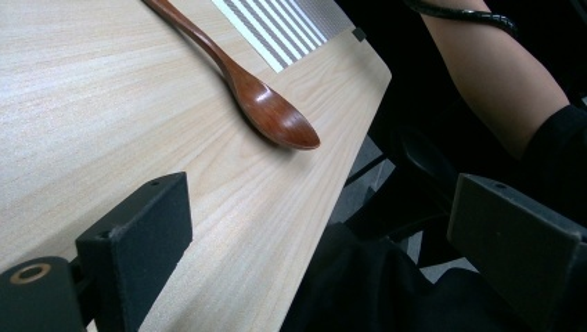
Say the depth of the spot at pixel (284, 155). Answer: 0.195m
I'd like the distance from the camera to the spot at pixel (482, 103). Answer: 0.369m
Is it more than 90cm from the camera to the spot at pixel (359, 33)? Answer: No
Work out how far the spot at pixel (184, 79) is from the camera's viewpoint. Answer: 0.170m
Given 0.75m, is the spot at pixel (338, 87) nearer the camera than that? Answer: Yes
